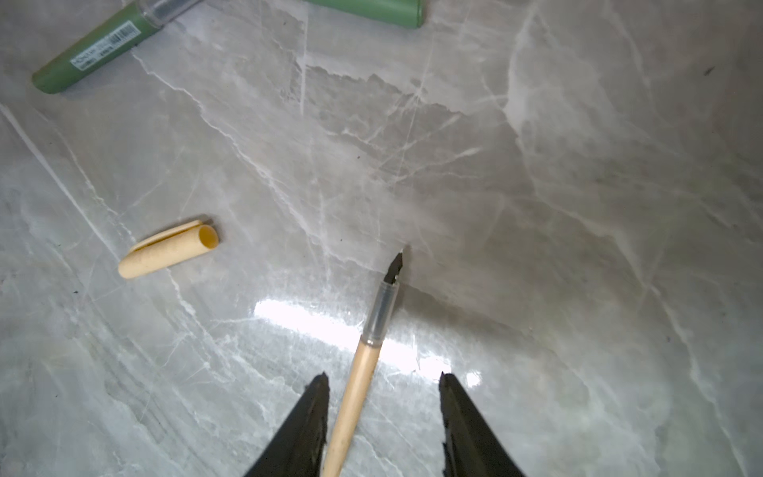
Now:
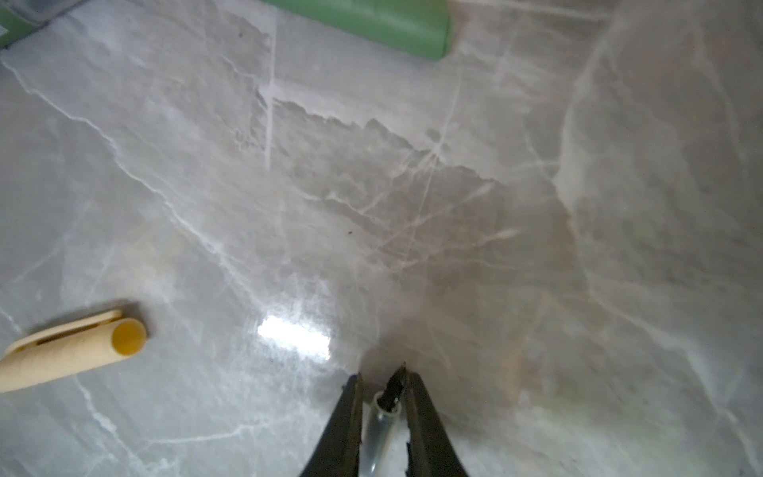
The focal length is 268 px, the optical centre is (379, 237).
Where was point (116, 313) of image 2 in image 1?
[199, 221]
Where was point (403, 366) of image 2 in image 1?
[400, 254]
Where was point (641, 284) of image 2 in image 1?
[575, 185]
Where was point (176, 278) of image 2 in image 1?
[239, 197]
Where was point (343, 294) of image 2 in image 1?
[354, 204]
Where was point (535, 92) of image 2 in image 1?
[487, 46]
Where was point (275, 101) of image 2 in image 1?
[307, 67]
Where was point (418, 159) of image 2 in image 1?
[405, 101]
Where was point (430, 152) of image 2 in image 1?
[414, 94]
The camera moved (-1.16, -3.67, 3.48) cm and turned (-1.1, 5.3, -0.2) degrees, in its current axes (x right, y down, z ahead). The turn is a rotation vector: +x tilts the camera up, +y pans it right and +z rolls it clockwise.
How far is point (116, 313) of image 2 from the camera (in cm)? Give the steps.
Same point in image 1: (199, 221)
Lens distortion: small
Corrected for the turn = (199, 221) rotated by (1.1, -5.3, 0.2) degrees = (160, 214)
Disparity in y = 214 − 313 = -99 px
Pixels from centre = 214 − 237 = -23 px
Depth = (focal length × move down − pixels from centre × move ahead) ÷ disparity = (268 × (-3.67) − (-23) × 3.48) ÷ (-99) = (-983.56 − (-80.04)) ÷ (-99) = -903.52 ÷ (-99) = 9.1 cm
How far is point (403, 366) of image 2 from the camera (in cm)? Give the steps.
Same point in image 1: (400, 254)
Lens distortion: small, but non-square pixels can throw off triangulation
Estimated depth ≈ 9.6 cm
